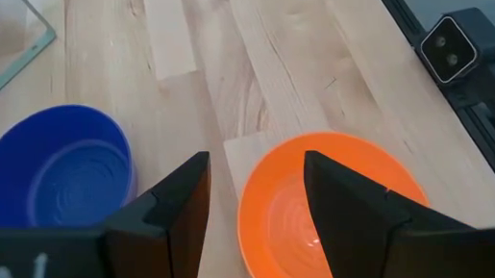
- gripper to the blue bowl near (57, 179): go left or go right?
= left
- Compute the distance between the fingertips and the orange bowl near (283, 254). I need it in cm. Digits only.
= 13.9
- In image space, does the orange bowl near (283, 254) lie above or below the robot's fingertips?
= below
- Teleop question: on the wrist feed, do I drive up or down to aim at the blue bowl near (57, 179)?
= down
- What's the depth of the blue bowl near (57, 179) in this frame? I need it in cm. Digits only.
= 26.4
